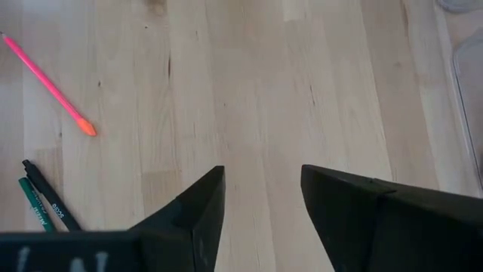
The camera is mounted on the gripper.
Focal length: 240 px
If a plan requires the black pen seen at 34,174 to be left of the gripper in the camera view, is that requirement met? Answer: yes
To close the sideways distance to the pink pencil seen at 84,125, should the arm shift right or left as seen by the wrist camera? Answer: left
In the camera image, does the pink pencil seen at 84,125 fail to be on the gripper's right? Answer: yes
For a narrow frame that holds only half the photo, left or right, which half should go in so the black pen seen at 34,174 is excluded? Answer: right
